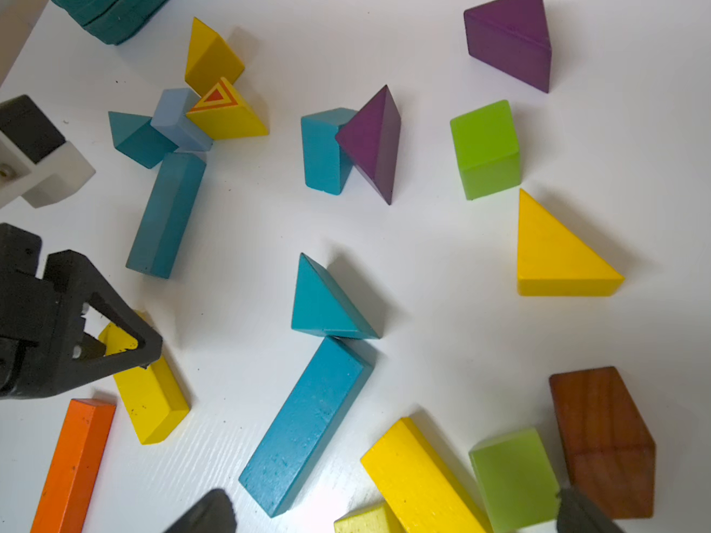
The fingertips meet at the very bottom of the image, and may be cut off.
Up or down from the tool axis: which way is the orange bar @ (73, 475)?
Down.
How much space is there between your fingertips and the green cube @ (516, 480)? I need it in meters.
Roughly 0.073 m.
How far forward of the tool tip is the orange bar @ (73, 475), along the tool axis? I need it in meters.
Roughly 0.106 m.
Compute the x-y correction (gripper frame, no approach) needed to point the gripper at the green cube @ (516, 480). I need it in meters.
0.050 m to the right and 0.036 m down.
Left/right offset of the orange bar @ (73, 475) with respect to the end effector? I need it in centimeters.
21.3 cm to the left.
